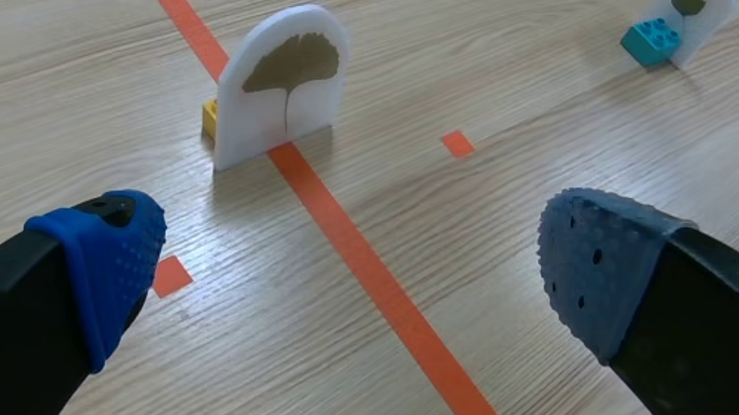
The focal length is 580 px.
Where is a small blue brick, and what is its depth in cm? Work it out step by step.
Location: (651, 40)
Edges: (635, 25), (667, 58)
Apparent size = √((667 − 635)² + (58 − 25)²) = 46 px
Physical size ≈ 3.9 cm
Distance from the camera = focal length × physical size / apparent size = 580 × 3.9 / 46 = 49.2 cm
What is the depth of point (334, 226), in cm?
35.1
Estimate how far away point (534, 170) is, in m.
0.41
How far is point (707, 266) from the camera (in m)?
0.08
